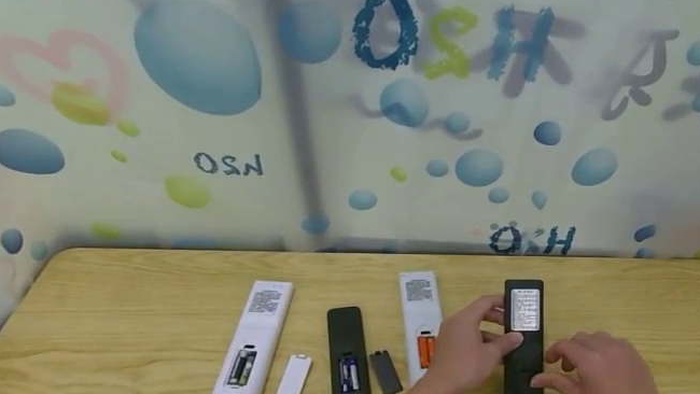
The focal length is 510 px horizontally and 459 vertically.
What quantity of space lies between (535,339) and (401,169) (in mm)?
279

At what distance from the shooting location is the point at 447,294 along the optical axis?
0.636 meters

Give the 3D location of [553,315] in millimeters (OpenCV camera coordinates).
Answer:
(262, 169, 619)

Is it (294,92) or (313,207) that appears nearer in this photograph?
(294,92)

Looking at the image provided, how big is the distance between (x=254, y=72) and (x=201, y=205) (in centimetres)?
22.8

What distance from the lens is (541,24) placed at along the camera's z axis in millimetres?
497

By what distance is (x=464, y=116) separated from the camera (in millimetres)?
585

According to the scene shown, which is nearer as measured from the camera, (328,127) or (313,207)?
(328,127)

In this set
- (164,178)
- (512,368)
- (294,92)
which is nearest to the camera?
(512,368)

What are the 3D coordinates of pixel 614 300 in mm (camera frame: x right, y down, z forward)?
(351, 151, 626)

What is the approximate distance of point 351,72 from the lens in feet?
1.830

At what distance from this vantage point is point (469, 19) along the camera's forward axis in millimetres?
502

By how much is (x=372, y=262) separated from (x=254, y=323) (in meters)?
0.177

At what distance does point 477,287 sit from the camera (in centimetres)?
65.1

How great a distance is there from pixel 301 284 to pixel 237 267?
0.302 feet

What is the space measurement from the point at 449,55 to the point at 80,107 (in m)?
0.396

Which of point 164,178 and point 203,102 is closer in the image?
point 203,102

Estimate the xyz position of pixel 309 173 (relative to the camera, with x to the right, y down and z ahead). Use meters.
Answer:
(-0.047, -0.030, 0.641)

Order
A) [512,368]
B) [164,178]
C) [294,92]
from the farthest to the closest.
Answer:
[164,178] → [294,92] → [512,368]

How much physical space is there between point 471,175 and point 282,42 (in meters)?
0.273

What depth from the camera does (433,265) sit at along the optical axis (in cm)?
69.0

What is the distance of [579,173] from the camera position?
0.612m

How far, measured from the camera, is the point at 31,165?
0.668 metres
